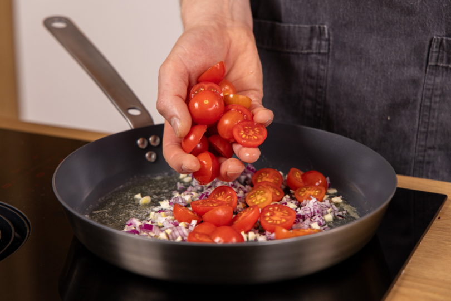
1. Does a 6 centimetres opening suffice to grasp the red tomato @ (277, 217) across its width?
yes
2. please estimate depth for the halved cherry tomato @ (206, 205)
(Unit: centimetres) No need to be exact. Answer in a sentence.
In camera coordinates, the halved cherry tomato @ (206, 205) has a depth of 49 centimetres.
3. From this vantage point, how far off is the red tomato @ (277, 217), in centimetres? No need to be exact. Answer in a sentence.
The red tomato @ (277, 217) is at a depth of 48 centimetres.
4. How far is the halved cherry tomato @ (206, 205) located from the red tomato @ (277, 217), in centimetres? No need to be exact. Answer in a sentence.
The real-world distance between the halved cherry tomato @ (206, 205) and the red tomato @ (277, 217) is approximately 6 centimetres.
